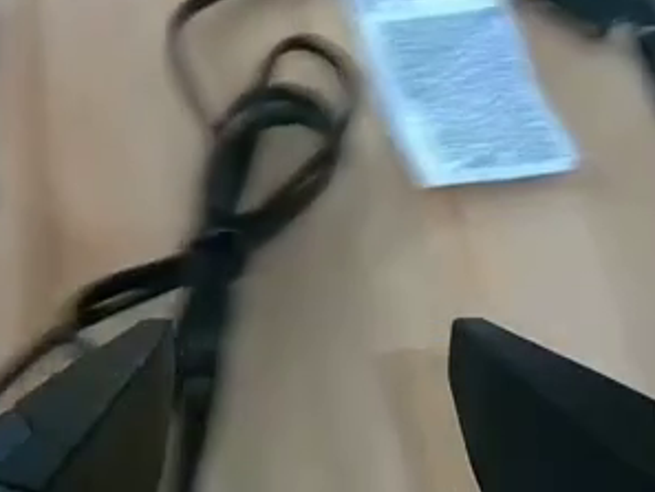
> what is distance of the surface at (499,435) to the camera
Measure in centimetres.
9.2
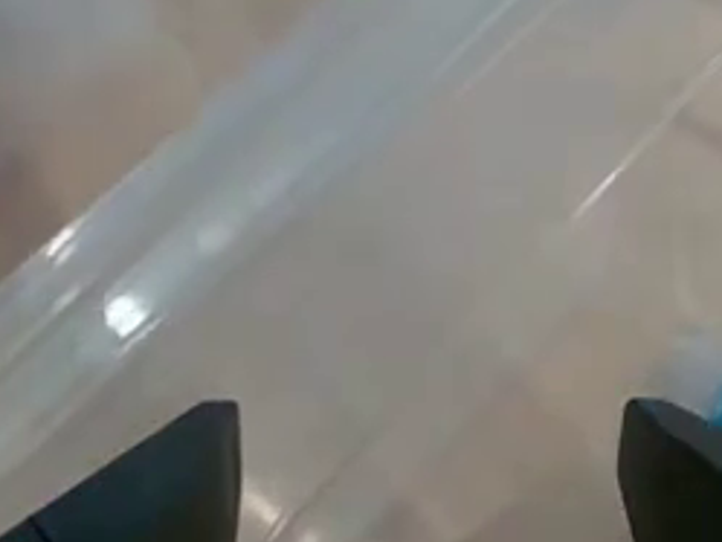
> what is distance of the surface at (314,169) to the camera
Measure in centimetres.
32.4
